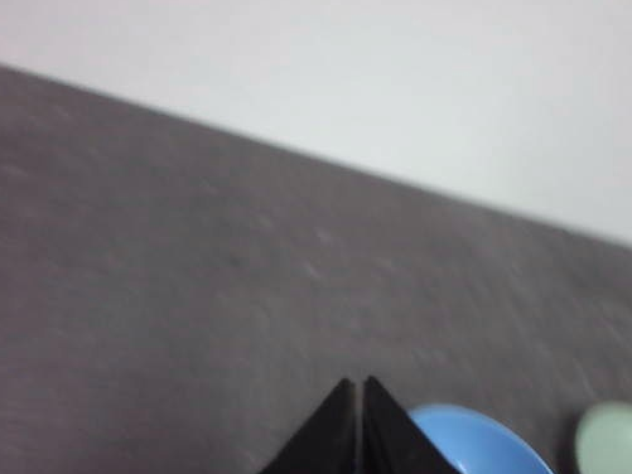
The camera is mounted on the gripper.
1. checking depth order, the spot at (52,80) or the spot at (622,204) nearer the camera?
The spot at (52,80)
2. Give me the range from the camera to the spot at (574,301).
70cm
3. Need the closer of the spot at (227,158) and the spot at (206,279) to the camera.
The spot at (206,279)
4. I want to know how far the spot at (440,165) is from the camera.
80cm
